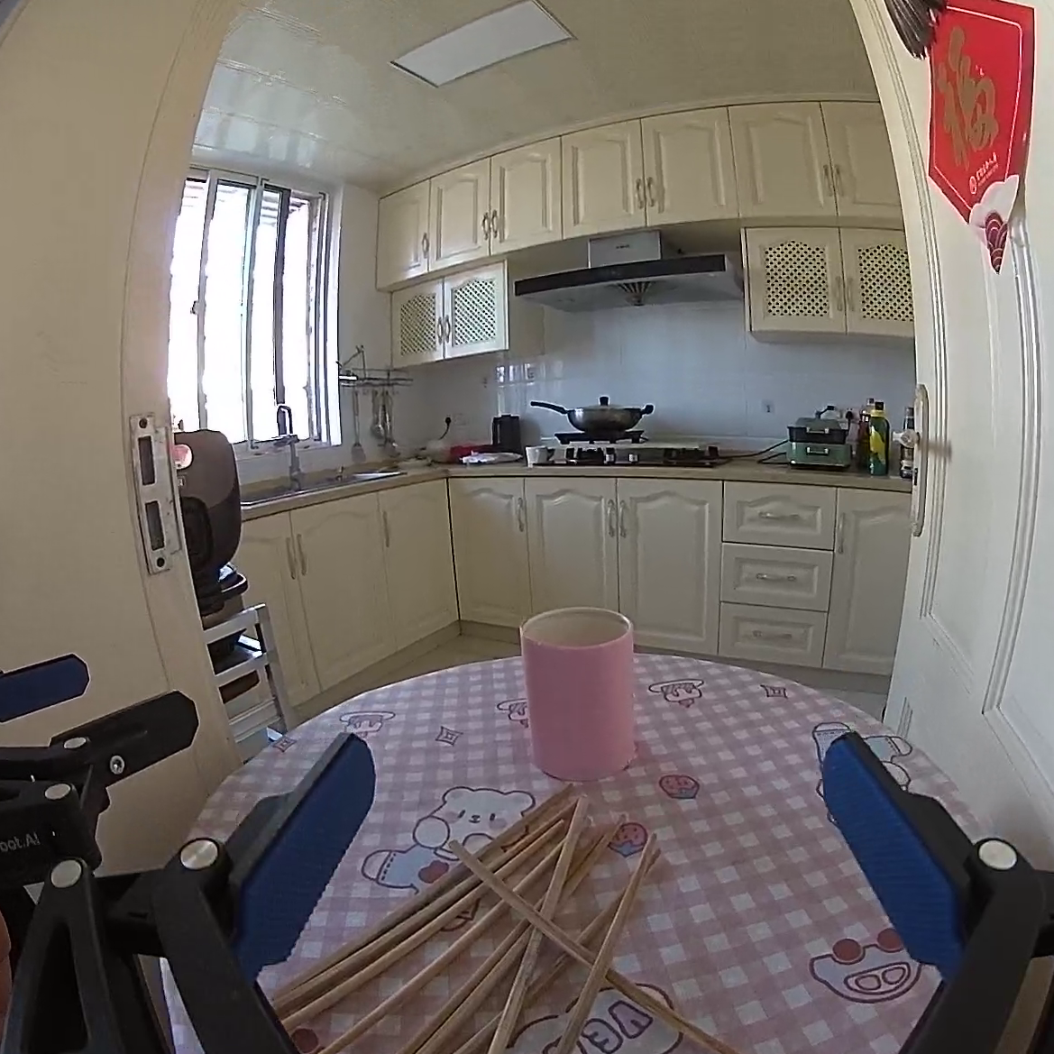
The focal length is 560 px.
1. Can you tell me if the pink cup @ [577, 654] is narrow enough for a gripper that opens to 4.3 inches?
yes
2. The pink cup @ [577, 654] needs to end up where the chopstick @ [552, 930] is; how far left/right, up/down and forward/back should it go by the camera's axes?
0.4 inches left, 4.9 inches down, 4.9 inches back
